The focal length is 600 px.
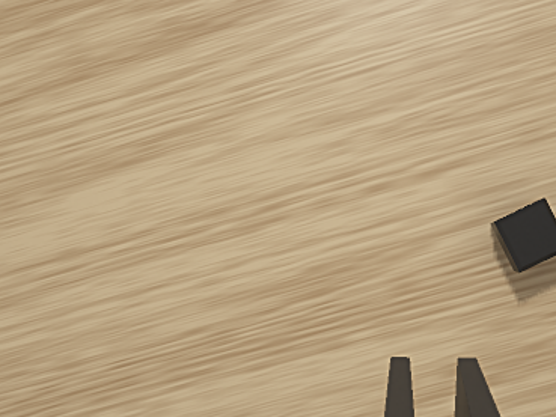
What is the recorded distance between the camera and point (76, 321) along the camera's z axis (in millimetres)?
228

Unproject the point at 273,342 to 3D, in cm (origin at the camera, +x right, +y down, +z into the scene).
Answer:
(0.0, 4.6, 20.9)

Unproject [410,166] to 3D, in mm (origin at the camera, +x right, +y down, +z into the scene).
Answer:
(45, -14, 200)

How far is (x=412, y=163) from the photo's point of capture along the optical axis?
0.20 metres

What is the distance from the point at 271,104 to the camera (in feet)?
0.70

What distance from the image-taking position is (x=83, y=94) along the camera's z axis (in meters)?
0.23

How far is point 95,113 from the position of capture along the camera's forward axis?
9.08 inches

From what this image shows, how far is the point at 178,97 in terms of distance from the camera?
22.3 cm

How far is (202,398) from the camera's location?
0.704 ft

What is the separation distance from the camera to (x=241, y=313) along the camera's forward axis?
0.697 ft
